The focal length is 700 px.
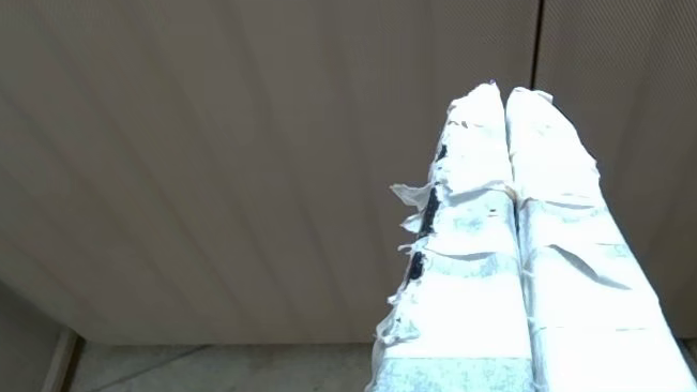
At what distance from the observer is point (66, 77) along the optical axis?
38.5 centimetres

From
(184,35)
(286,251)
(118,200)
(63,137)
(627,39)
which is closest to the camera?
(627,39)

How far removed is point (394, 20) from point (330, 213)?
0.20m

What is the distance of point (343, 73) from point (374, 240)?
0.628 feet

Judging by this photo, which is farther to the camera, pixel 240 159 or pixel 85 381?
pixel 85 381

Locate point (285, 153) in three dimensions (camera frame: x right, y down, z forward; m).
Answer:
(-0.037, -0.026, 0.429)

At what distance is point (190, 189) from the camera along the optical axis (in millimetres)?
475

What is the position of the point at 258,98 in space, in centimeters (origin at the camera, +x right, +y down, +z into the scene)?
(-4.7, -5.3, 38.3)

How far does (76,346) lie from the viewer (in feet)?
2.73

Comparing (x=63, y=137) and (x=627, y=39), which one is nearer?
(x=627, y=39)

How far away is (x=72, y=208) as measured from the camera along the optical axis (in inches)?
20.20

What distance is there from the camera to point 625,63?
332 mm

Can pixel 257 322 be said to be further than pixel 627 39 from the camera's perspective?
Yes

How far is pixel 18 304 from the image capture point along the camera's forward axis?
0.75m

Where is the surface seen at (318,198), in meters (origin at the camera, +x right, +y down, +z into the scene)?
(-0.018, 0.001, 0.473)

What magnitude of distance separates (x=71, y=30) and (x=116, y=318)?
413 mm

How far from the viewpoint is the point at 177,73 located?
0.37 meters

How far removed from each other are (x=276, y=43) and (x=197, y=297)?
13.92 inches

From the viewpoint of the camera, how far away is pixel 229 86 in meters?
0.38

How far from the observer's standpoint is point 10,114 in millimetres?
420

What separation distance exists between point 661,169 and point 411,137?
0.521 feet

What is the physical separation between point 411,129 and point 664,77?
14.1 cm

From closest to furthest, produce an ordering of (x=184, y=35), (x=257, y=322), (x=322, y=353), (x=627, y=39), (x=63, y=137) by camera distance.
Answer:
(x=627, y=39) → (x=184, y=35) → (x=63, y=137) → (x=257, y=322) → (x=322, y=353)
